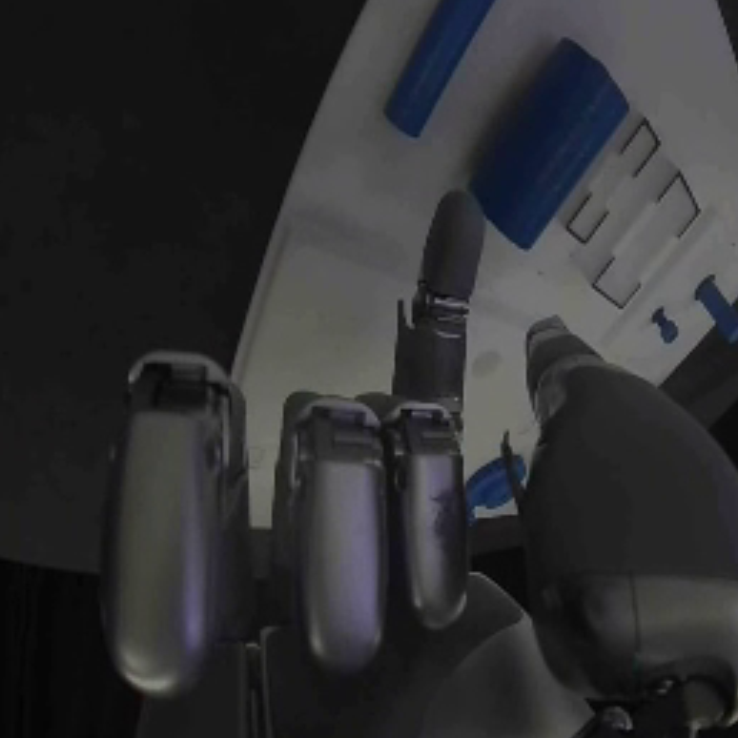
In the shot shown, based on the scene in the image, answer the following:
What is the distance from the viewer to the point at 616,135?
0.132 metres

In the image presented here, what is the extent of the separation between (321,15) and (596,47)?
0.106 metres

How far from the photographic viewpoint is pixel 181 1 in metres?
0.092

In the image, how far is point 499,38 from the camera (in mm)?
110

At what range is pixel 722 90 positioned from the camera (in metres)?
0.124

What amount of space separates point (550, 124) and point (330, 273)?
0.092m

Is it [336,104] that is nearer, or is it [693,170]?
[336,104]

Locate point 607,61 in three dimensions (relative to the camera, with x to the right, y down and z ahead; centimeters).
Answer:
(9.2, -10.3, 11.7)

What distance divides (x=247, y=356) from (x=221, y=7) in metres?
0.110

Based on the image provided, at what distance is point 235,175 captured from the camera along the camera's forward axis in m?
0.133

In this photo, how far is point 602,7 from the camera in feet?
0.336

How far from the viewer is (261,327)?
15.8 cm

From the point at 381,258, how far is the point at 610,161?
0.355ft

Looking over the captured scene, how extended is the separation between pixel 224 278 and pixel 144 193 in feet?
0.148

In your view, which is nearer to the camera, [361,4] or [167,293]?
[361,4]

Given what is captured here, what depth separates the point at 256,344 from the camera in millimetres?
163

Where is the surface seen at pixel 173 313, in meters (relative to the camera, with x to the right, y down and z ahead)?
(-0.089, -0.019, 0.164)

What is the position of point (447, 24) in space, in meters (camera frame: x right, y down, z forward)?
(0.019, -0.081, 0.094)

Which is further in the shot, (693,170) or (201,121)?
(693,170)

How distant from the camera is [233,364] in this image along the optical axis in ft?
0.626

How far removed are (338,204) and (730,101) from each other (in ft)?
0.719
